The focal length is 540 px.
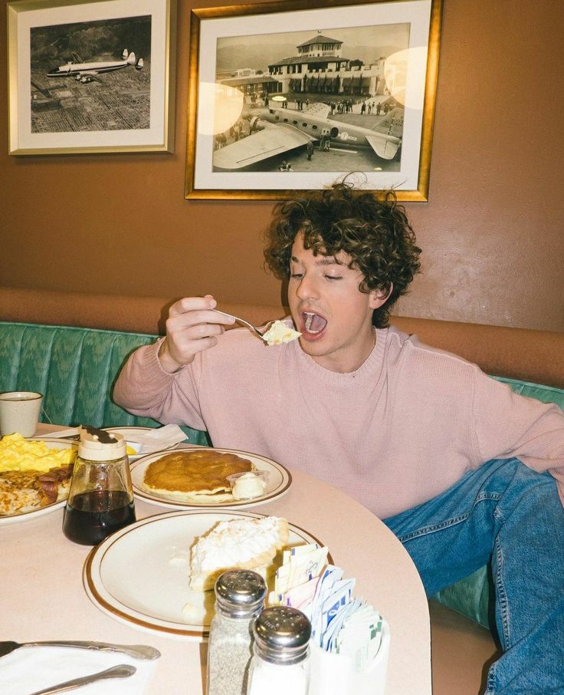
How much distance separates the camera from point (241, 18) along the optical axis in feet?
7.79

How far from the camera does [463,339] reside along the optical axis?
191 centimetres

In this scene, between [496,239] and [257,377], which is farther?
[496,239]

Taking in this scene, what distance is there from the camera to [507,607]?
1.08 metres

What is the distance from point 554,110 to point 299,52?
3.49 feet

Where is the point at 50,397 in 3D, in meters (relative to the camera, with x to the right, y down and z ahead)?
(-1.01, 0.22, 2.36)

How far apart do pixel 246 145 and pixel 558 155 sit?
128 centimetres

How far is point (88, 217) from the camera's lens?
108 inches

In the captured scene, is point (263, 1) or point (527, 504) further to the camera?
point (263, 1)

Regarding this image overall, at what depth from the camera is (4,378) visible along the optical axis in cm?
243

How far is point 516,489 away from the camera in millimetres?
1346

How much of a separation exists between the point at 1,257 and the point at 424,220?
221 centimetres

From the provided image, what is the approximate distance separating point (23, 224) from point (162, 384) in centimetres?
180

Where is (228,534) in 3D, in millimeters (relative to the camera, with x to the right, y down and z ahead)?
(-80, 280, 810)

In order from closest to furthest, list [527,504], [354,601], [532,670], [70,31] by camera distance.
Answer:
1. [354,601]
2. [532,670]
3. [527,504]
4. [70,31]

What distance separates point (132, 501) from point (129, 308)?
5.00 ft

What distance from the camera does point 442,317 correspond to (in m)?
2.31

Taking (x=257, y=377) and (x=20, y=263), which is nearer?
(x=257, y=377)

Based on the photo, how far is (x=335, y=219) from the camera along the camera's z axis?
5.93 feet

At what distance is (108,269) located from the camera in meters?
2.73

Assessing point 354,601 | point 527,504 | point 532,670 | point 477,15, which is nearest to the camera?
point 354,601

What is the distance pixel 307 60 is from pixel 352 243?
1.07 m

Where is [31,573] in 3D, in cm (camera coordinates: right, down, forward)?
(-37, 34, 80)
